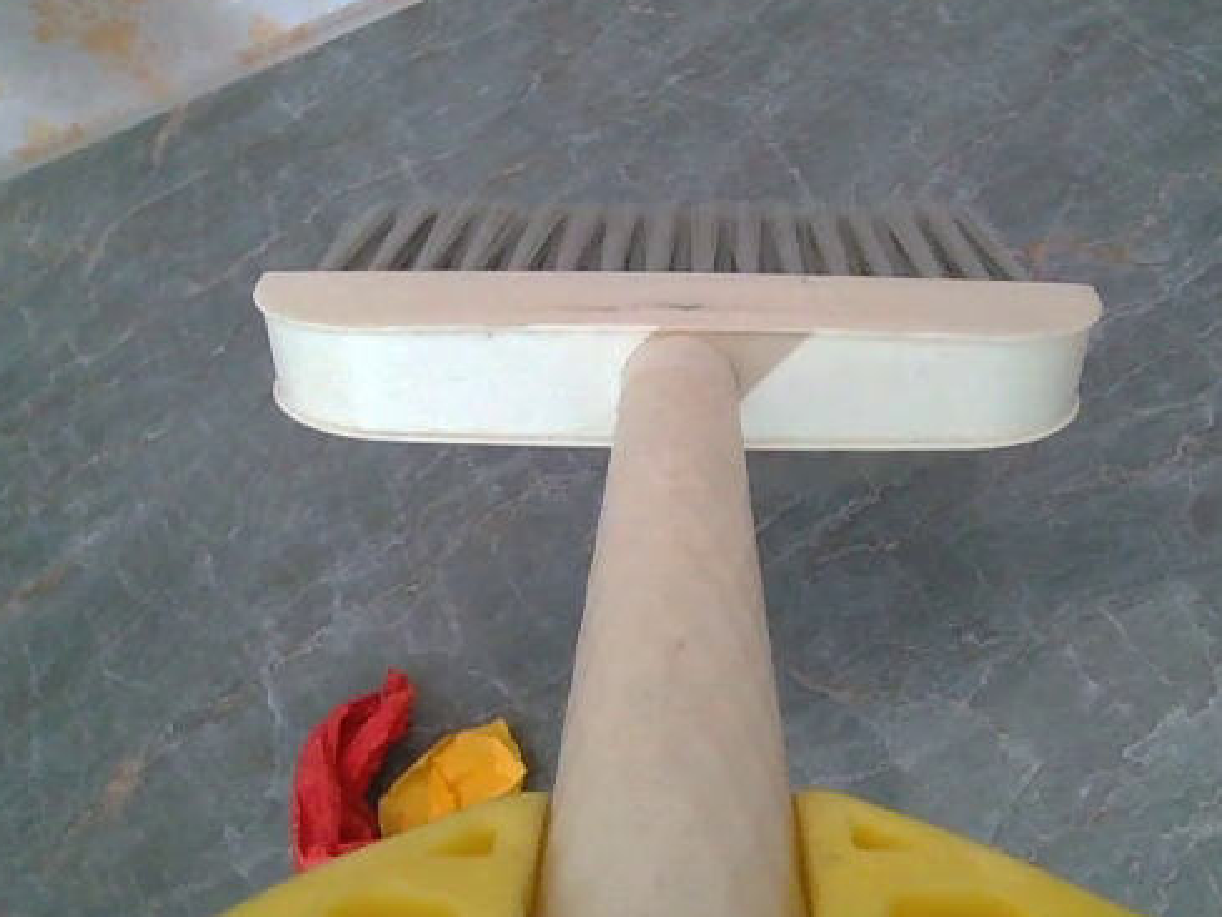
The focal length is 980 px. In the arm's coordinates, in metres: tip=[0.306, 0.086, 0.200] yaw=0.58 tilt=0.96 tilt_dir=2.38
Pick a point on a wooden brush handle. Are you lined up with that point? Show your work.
Wooden brush handle: pixel (672, 835)
Going straight down, the gripper lands at: (682, 843)
Gap right in the picture: about 0.005 m
Gap up in the picture: about -0.002 m
Picture right, in the arm's axes = (cos(yaw), sin(yaw)) = (cos(0.58), sin(0.58)) = (0.836, 0.548)
Picture up, in the arm's axes = (-sin(yaw), cos(yaw)) = (-0.548, 0.836)
Move = gap right * picture right + gap up * picture up = 0.005 * (0.836, 0.548) + (-0.002) * (-0.548, 0.836) = (0.005, 0.001) m
New position = tip + move = (0.306, 0.086) + (0.005, 0.001) = (0.311, 0.087) m
Distance to move = sqrt(0.005^2 + 0.001^2) = 0.005 m
Lined up (within 0.02 m)? 0.005 < 0.02, so yes
